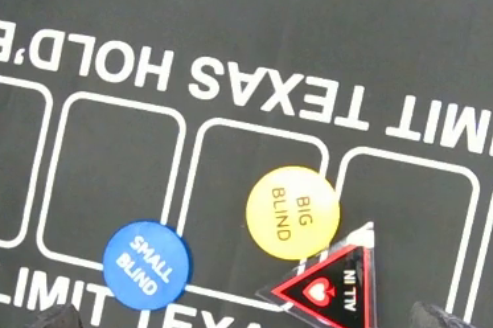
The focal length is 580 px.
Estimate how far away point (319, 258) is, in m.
0.301
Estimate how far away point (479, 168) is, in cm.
29.4
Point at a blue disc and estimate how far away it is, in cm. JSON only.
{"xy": [144, 251], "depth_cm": 31.3}
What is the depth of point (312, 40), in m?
0.304
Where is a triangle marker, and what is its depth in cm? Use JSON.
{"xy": [324, 292], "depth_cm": 29.8}
